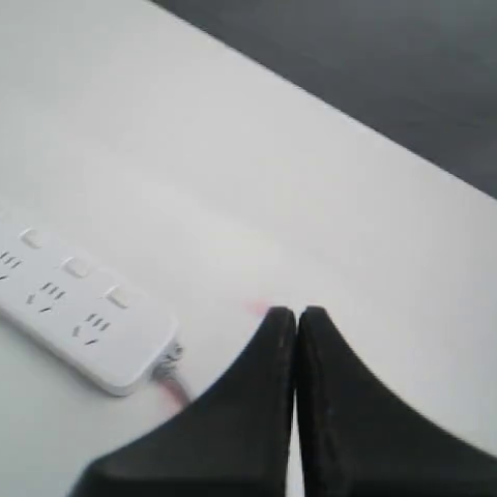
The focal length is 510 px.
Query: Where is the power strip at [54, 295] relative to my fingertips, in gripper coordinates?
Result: left 17.3cm; down 10.7cm; forward 23.9cm
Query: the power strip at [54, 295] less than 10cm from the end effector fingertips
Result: no
